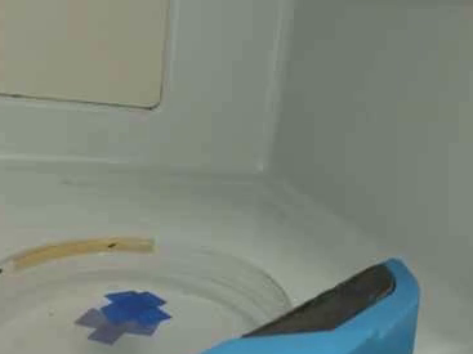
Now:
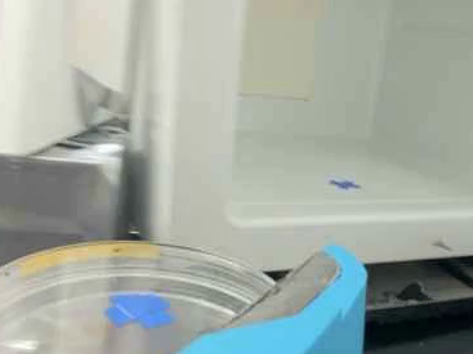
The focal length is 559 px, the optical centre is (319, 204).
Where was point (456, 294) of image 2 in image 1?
out of view
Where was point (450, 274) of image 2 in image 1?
out of view
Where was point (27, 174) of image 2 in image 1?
out of view
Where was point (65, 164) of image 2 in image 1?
out of view
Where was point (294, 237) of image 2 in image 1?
out of view
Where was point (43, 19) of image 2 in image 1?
out of view
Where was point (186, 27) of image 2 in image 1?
out of view
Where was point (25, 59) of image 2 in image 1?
out of view
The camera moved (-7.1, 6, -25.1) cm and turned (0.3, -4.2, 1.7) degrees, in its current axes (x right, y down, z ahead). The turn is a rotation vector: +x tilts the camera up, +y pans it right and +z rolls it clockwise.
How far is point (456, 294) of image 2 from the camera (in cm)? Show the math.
Same point in image 1: out of view, so can't triangulate
Depth by eye ≈ 39.7 cm
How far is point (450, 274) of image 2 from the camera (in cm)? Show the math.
Same point in image 1: out of view, so can't triangulate
Depth by eye ≈ 42.6 cm
